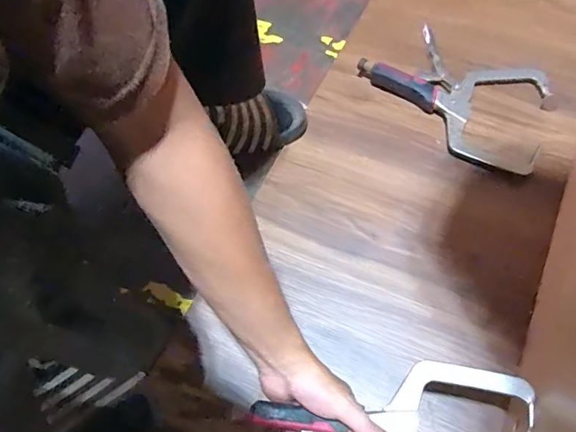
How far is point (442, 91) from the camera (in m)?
0.661
